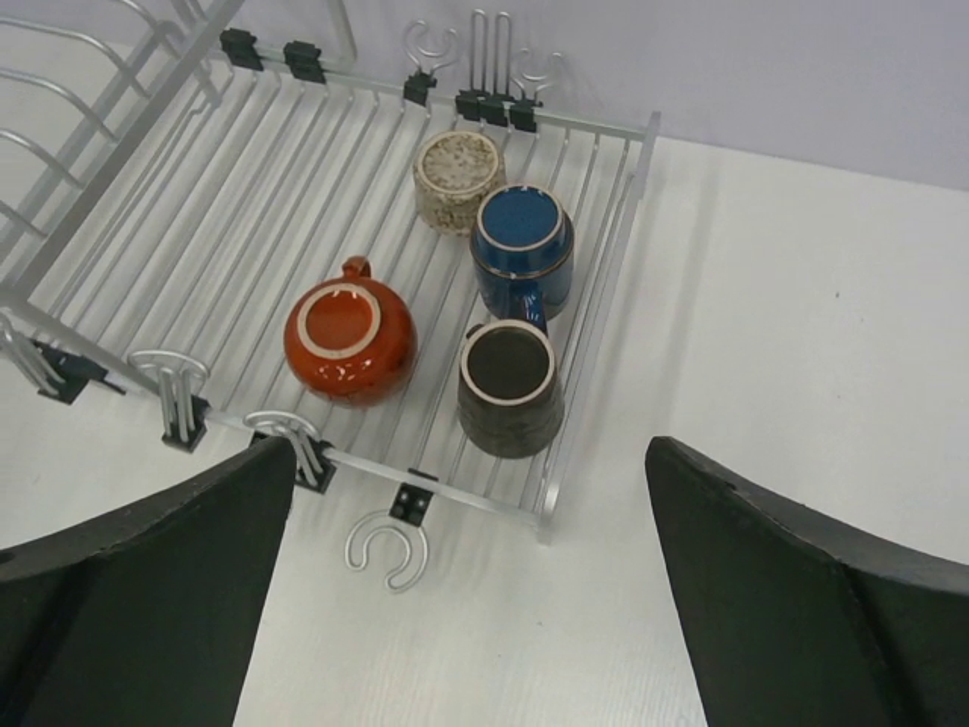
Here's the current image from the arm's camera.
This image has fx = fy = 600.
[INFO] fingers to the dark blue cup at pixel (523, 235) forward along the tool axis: 19.8 centimeters
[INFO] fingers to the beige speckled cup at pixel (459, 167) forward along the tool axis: 29.9 centimeters
